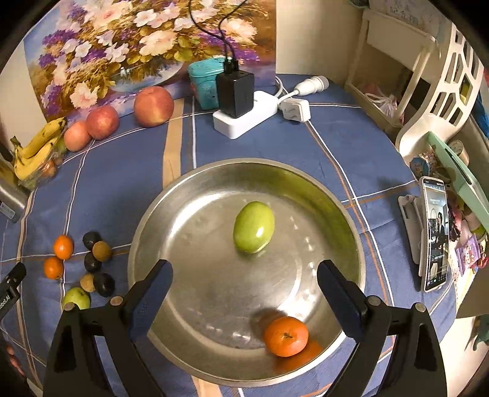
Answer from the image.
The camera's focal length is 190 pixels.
### What horizontal direction, left or right, takes the steel bowl at 225,294 to the dark round fruit at 104,284 in this picture?
Left

### Getting the orange at 286,336 to the dark round fruit at 104,284 means moving it which way on screen, right or left?
Left

### Is the measured width of the green fruit at 253,231 above 2 inches?
Nope

### In the camera's frame, what displacement brings the green fruit at 253,231 to where the orange at 286,336 is? Give left/right, up/down and forward/back. Roughly is fine.
Right: 1 inch, down: 3 inches, back: 2 inches

